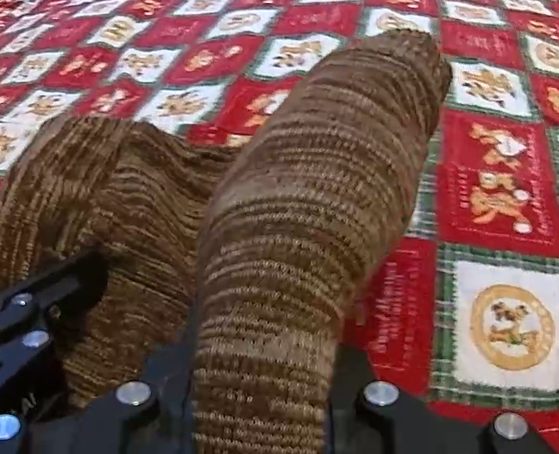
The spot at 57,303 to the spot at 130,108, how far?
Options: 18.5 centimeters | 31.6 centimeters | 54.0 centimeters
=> 31.6 centimeters
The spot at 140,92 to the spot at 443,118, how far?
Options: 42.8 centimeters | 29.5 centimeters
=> 29.5 centimeters
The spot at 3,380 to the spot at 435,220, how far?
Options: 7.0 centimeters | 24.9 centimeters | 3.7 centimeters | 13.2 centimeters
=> 24.9 centimeters
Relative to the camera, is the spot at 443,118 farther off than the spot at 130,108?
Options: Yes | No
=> No
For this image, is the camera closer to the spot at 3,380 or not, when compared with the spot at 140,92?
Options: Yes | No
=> Yes
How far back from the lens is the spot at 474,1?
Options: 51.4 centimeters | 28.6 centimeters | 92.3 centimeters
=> 51.4 centimeters
